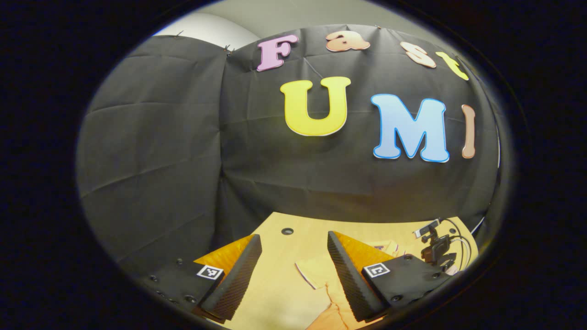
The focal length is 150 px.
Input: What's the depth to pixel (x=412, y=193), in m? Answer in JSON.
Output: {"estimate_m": 0.53}
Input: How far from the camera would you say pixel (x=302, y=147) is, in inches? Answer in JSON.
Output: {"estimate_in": 27}
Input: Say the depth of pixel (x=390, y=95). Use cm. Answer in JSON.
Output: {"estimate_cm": 47}
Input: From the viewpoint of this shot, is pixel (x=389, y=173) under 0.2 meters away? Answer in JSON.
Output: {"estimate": false}
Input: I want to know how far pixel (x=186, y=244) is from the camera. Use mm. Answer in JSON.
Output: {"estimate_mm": 602}
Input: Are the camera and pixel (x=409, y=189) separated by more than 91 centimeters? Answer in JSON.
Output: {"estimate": false}
